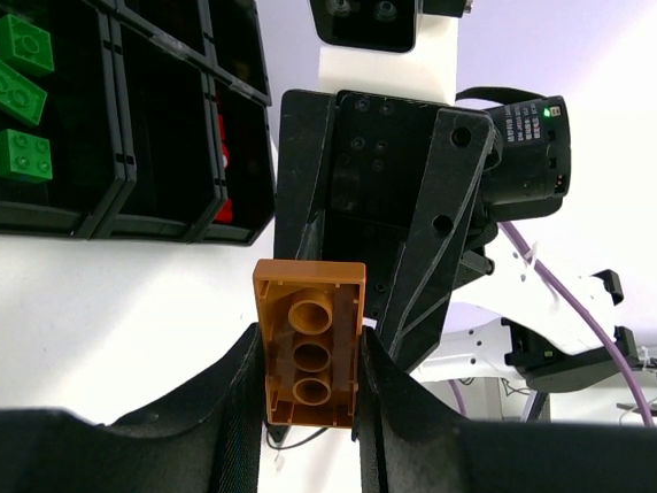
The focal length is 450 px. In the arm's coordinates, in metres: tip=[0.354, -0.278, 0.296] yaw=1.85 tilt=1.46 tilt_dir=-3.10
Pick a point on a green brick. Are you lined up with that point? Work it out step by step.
Green brick: pixel (23, 43)
Where the gripper would land if it went straight down: left of the picture
Error right in the picture ~ -0.015 m, ignoring height (the point only appears right of the landing spot because of the viewpoint)
Error up in the picture ~ 0.254 m
Picture right, in the arm's axes = (cos(yaw), sin(yaw)) = (cos(1.85), sin(1.85)) = (-0.276, 0.961)
Picture up, in the arm's axes = (-sin(yaw), cos(yaw)) = (-0.961, -0.276)
Move = error right * picture right + error up * picture up = -0.015 * (-0.276, 0.961) + 0.254 * (-0.961, -0.276) = (-0.240, -0.085) m
Goal = tip + move = (0.354, -0.278) + (-0.240, -0.085) = (0.114, -0.363) m
Length of the move = sqrt((-0.240)**2 + (-0.085)**2) = 0.255 m
Lined up (within 0.02 m)? 0.255 >= 0.02, so no
